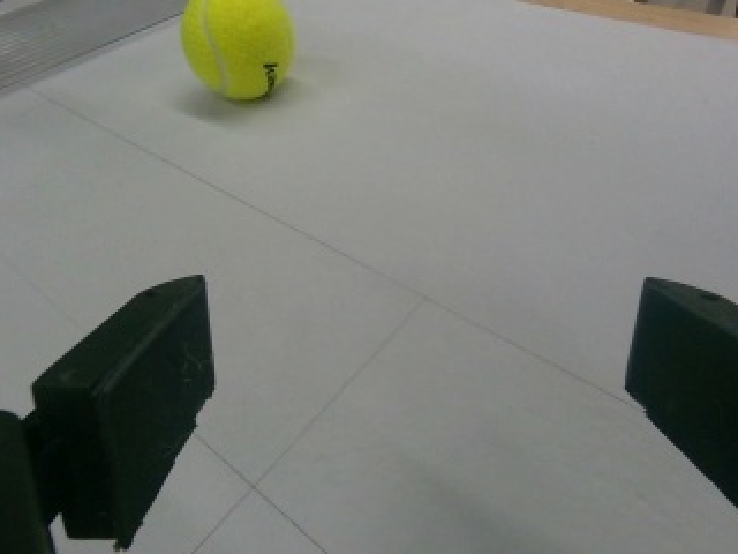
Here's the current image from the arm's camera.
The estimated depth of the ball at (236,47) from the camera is 28.1 centimeters.
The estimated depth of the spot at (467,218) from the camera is 23.2 centimeters.
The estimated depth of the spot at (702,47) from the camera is 33.0 centimeters.
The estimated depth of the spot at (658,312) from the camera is 8.8 centimeters.
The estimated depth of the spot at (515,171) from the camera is 25.3 centimeters.
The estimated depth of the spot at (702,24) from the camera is 40.0 centimeters.
